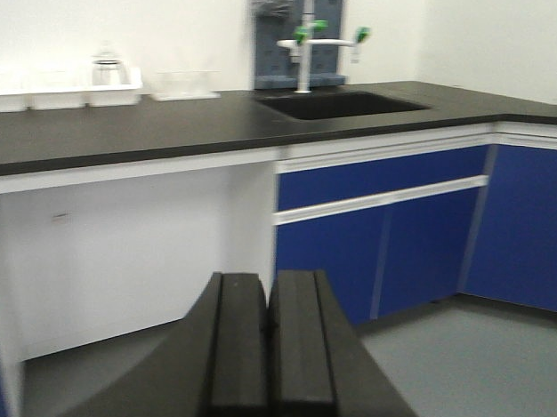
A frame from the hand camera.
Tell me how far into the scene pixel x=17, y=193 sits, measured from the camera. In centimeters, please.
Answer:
Roughly 118.0 cm.
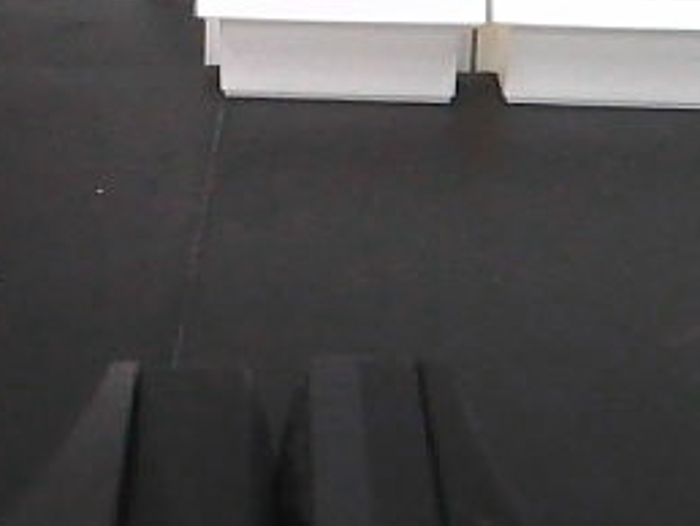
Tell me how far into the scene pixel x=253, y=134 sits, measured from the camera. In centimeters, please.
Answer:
Roughly 69.2 cm.
